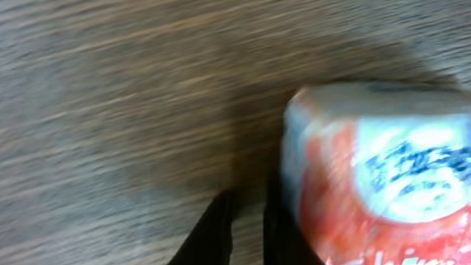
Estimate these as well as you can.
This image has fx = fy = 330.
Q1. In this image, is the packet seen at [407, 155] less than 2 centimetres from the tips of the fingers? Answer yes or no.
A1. no

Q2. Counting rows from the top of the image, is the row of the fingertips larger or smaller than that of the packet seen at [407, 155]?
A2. larger

